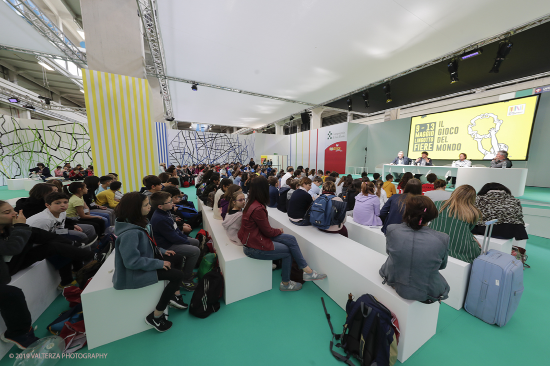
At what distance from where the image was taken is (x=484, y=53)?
17.3ft

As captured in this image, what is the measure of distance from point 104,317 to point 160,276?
1.61 ft

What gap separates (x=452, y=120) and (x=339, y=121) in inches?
332

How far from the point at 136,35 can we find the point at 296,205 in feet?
17.0

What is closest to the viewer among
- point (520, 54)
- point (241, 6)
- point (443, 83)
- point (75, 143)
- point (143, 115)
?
point (241, 6)

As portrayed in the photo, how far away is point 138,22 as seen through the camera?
4.39 m

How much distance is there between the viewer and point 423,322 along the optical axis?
156cm

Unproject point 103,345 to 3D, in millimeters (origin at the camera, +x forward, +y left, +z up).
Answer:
(1598, 1384, -1317)

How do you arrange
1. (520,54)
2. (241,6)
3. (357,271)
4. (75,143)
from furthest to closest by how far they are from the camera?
(75,143)
(520,54)
(241,6)
(357,271)

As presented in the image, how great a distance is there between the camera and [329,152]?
12047 mm

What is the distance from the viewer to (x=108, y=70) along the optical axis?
4.28 metres

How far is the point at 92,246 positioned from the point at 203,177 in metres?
2.42

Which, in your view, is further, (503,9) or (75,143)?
(75,143)

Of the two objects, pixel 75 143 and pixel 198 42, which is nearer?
pixel 198 42

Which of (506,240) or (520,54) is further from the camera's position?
(520,54)

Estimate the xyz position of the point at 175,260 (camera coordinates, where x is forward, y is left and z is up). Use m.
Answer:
(2.06, 1.04, -0.81)

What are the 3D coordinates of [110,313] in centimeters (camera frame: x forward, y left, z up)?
(158, 132, -105)

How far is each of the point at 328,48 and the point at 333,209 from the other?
4315 millimetres

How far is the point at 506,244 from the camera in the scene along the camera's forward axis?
7.41 ft

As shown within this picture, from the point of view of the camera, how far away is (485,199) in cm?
242

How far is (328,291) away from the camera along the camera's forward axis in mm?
2150

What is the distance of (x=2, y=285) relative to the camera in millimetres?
1406

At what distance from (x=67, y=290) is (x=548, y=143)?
12164 mm
